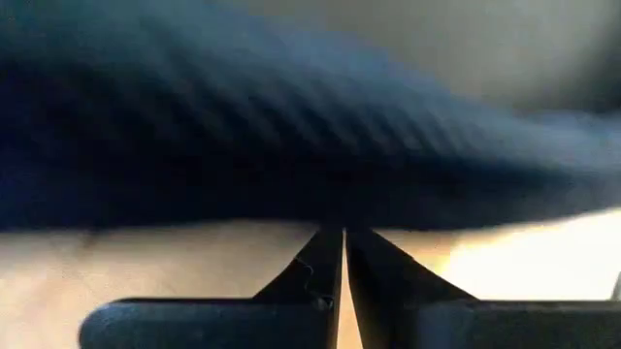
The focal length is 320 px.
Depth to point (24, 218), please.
0.085 m
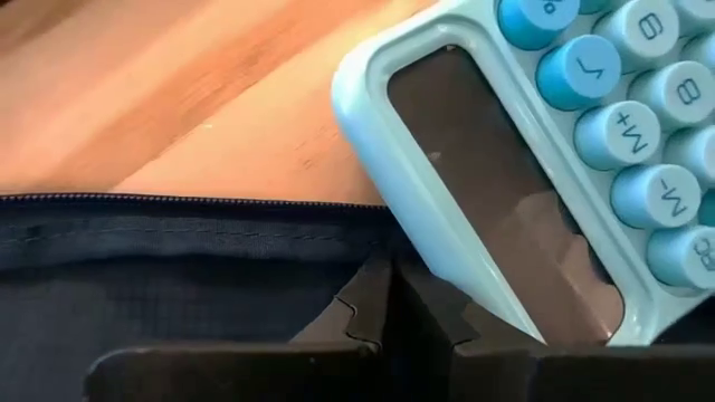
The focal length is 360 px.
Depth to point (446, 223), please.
0.077 m
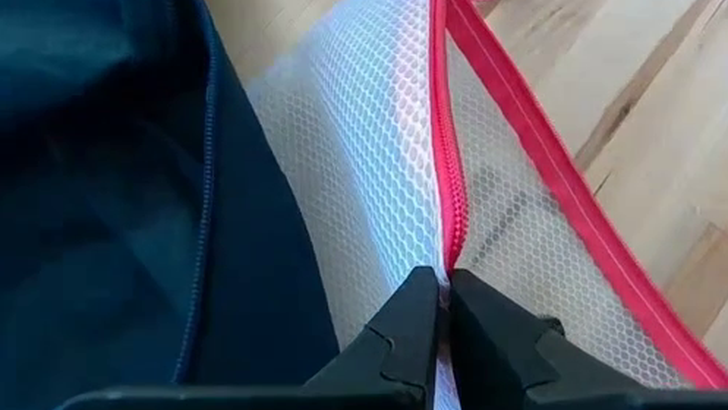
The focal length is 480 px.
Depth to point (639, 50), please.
0.238 m
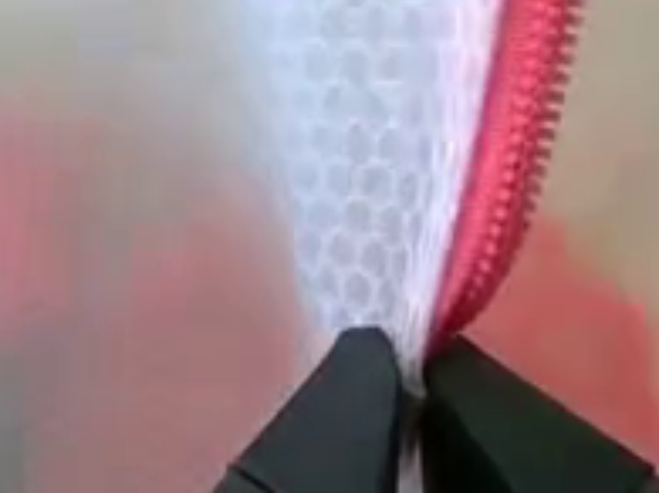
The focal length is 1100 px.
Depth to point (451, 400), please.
0.090 m
